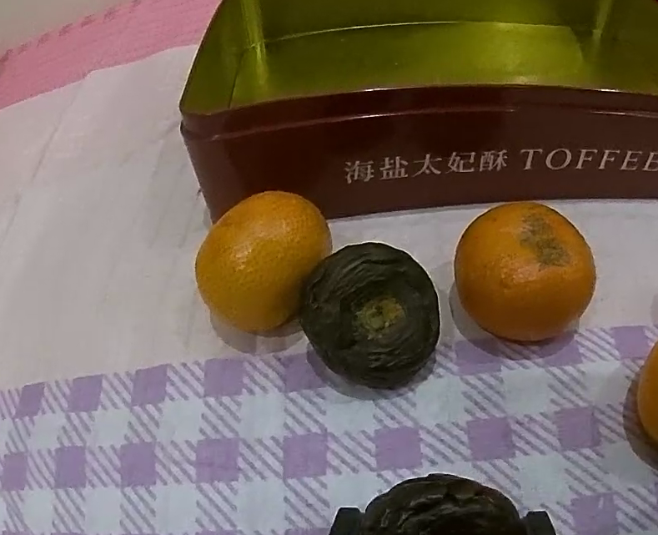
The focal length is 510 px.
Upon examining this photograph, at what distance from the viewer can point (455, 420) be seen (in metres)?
0.132

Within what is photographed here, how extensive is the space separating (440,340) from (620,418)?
0.192 feet

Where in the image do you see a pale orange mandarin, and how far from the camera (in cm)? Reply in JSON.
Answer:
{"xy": [261, 260], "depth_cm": 13.6}

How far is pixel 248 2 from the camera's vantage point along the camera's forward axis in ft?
0.899

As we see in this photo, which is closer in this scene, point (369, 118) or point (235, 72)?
point (369, 118)

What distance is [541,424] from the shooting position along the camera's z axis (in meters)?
0.127

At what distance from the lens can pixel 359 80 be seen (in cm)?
25.3

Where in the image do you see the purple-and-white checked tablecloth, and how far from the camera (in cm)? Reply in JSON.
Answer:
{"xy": [20, 492], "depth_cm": 13.5}

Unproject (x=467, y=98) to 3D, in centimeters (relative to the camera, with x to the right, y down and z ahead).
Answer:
(4.0, -5.4, 15.1)

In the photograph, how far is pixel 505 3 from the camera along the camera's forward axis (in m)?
0.283

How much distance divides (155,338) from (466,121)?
0.122m

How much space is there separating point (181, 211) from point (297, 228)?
0.274 feet

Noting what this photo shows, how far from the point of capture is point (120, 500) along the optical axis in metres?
0.130

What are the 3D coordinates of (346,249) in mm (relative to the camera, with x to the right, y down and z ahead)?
(5, -5, 136)

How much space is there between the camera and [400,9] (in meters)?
0.290

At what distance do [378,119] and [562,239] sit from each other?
0.219 ft

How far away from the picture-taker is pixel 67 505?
13.0cm

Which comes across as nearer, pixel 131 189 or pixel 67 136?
pixel 131 189

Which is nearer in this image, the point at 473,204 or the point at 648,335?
the point at 648,335
